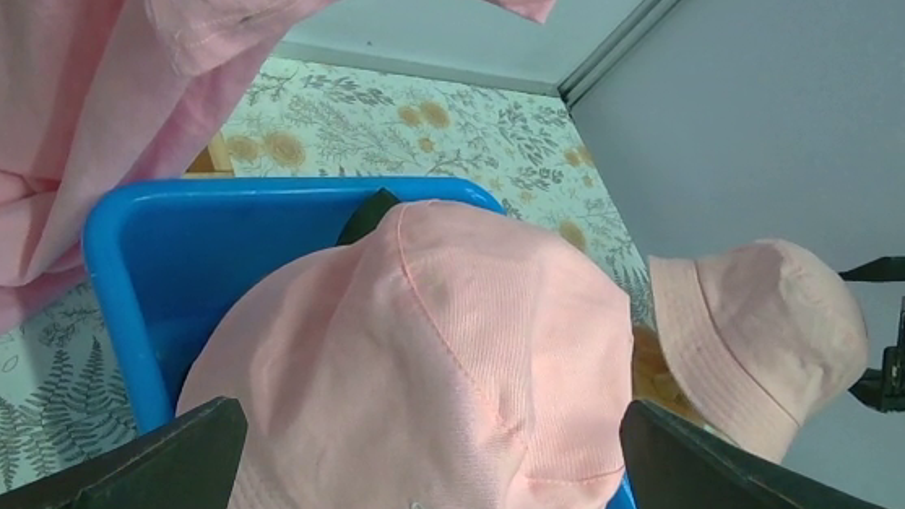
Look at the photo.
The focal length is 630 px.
To bring the blue bin seen at (176, 249) to the middle of the view, should the image content be dragged right or left?
A) right B) left
A)
Suppose the picture is rotated 180 degrees. Which side of the gripper would the pink cap seen at (779, 342) then be on, right or left?
A) left B) right
A)
Cropping away the half of the image without the pink cap seen at (779, 342), which half would be kept, left or right?
A) left B) right
B)
